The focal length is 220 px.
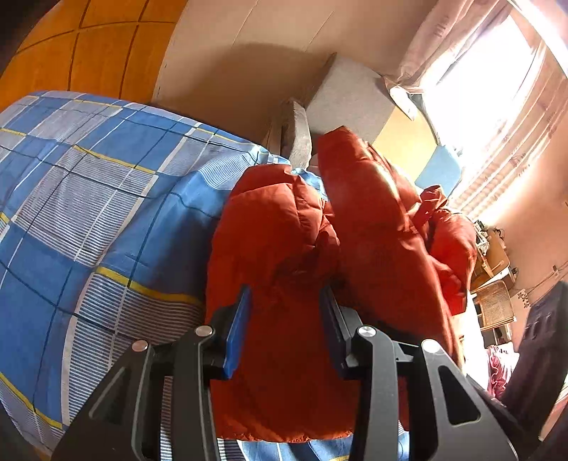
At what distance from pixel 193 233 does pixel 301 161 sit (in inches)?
16.32

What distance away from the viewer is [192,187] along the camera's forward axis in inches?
9.57

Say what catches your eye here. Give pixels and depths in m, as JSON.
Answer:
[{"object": "grey upholstered headboard", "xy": [351, 96], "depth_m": 0.792}]

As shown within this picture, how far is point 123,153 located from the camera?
0.23 m

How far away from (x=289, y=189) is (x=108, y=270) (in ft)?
0.62

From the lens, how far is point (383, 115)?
2.758ft

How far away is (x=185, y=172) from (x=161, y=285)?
16.1cm

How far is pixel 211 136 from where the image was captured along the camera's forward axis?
338 mm

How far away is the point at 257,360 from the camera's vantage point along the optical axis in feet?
0.43

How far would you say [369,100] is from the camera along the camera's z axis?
0.80 metres

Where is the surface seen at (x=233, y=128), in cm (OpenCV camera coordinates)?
(-29.8, -65.5, 118.3)

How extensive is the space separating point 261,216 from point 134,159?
207mm

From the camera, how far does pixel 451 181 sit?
1.08 meters

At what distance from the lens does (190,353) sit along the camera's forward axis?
0.06 meters

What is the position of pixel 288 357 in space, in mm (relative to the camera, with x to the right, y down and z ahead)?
(4, 81, 130)

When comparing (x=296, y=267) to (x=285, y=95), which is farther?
(x=285, y=95)

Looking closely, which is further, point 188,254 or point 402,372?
point 188,254

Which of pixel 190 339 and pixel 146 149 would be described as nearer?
pixel 190 339
